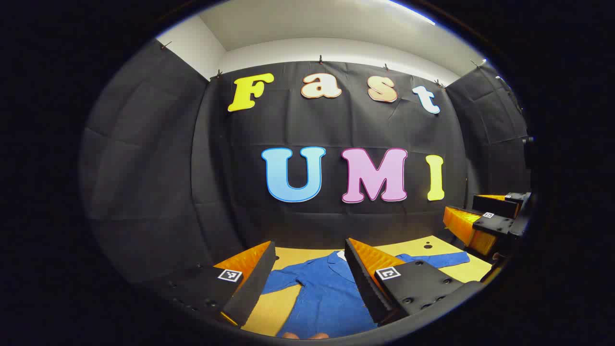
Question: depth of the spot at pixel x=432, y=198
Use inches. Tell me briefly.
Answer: Maybe 26.1 in.

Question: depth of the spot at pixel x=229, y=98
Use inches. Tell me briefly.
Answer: Maybe 31.5 in.

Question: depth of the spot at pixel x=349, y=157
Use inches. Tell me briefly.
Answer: Maybe 29.2 in.

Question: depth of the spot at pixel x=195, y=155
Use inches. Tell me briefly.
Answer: Maybe 29.1 in.

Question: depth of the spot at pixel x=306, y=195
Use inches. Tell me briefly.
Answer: Maybe 30.8 in.

